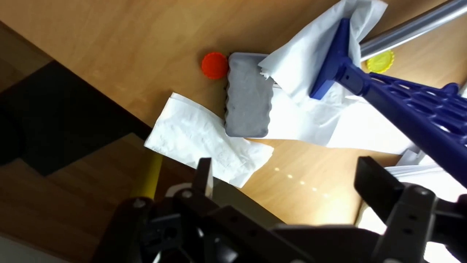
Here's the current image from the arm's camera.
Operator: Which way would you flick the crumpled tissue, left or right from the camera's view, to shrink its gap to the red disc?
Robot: left
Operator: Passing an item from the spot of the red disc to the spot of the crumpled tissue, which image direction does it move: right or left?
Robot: right
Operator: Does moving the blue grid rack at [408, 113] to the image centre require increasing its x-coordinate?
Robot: no
